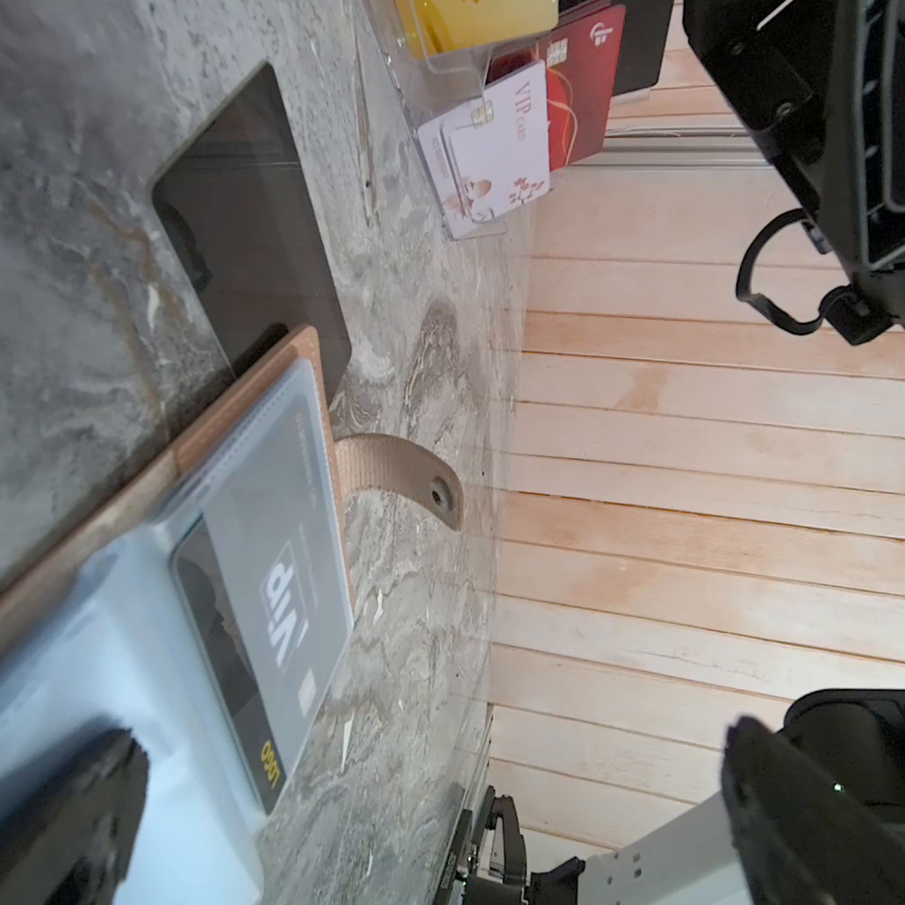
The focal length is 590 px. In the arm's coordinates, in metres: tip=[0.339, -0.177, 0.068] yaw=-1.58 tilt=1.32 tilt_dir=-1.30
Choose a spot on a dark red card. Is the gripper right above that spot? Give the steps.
Dark red card: pixel (585, 77)
Spot straight below the gripper: (165, 706)
Error right in the image: about 0.191 m
Error up in the image: about 0.149 m
Image right, in the arm's axes = (cos(yaw), sin(yaw)) = (cos(-1.58), sin(-1.58)) = (-0.009, -1.000)
Image up, in the arm's axes = (-sin(yaw), cos(yaw)) = (1.000, -0.009)
Move = error right * image right + error up * image up = 0.191 * (-0.009, -1.000) + 0.149 * (1.000, -0.009) = (0.147, -0.192) m
Goal = tip + move = (0.339, -0.177) + (0.147, -0.192) = (0.486, -0.369) m
Distance to move = sqrt(0.147^2 + (-0.192)^2) = 0.242 m
Lined up (within 0.02 m)? 0.242 >= 0.02, so no
